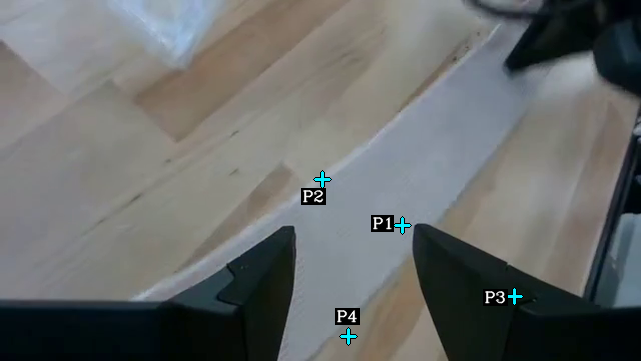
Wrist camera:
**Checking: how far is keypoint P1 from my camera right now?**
8.4 inches.

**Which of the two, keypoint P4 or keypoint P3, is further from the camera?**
Keypoint P4.

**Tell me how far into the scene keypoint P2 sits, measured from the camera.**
7.6 inches.

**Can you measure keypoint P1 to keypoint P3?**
6.0 inches.

